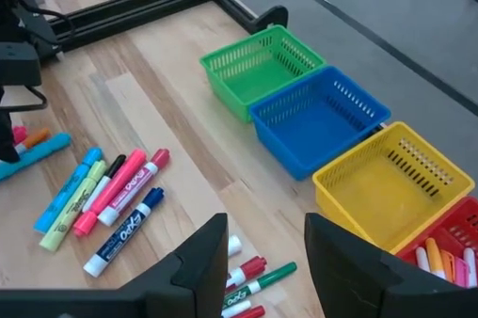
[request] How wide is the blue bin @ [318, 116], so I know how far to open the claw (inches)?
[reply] approx. 6.0 in
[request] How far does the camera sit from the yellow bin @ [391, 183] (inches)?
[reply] approx. 15.7 in
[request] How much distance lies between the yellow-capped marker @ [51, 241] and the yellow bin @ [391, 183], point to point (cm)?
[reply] approx. 41.8 cm
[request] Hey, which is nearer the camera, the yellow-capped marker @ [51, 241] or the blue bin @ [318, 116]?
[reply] the yellow-capped marker
